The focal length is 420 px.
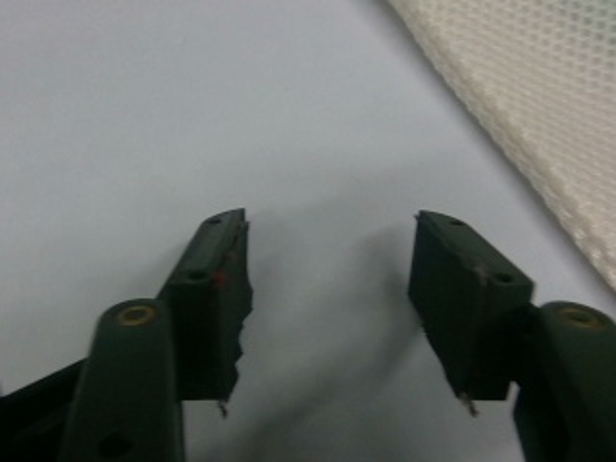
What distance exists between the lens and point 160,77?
14.3 cm

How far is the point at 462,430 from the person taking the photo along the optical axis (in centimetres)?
10.1

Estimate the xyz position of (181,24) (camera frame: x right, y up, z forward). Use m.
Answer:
(-0.047, 0.077, 0.153)

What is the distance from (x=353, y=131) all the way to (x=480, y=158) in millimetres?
40

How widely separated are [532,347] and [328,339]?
5.2 centimetres

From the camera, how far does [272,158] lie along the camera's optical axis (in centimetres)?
13.0

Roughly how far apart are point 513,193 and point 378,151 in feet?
0.14

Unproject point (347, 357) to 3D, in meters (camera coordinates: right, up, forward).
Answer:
(0.010, -0.032, 0.107)

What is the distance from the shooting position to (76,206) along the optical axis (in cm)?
12.2

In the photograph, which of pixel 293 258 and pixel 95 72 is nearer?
pixel 293 258

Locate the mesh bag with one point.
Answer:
(578,124)

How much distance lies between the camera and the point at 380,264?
118 mm

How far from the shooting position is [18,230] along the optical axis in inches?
4.68

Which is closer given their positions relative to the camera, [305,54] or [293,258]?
[293,258]

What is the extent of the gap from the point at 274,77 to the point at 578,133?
100mm

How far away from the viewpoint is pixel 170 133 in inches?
5.25

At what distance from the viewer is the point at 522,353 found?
2.80 inches

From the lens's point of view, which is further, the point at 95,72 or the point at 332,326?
the point at 95,72
